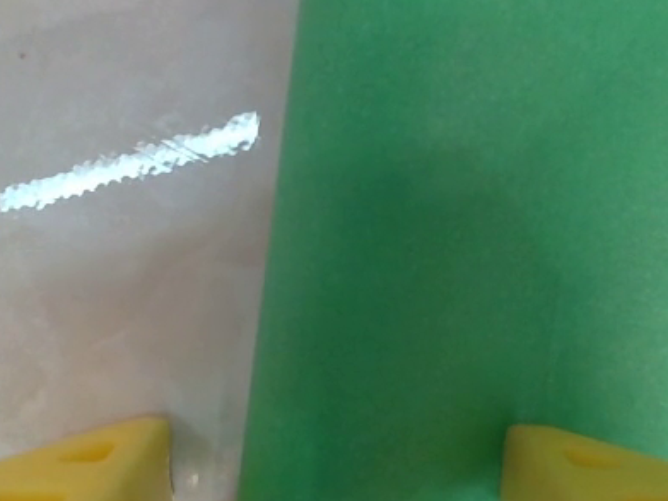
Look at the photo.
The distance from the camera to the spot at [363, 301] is 8.8 cm.
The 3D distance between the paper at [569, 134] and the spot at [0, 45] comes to 6.9 cm.
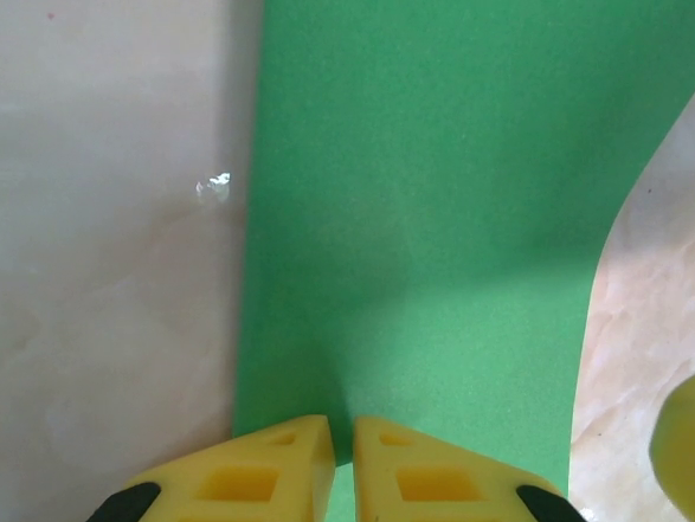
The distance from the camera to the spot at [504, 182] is 10.0 cm.
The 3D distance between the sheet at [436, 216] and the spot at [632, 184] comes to 6.4 cm.
